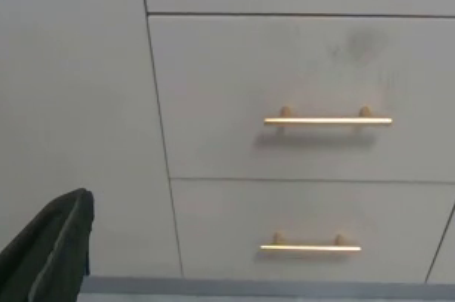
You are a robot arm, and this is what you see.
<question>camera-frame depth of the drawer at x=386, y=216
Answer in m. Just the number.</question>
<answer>0.679</answer>
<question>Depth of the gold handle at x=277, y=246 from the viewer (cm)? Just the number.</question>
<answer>68.6</answer>
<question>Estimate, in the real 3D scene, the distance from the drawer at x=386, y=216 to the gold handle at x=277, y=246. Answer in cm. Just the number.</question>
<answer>15.6</answer>
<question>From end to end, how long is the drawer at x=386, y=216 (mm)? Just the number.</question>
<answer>380</answer>
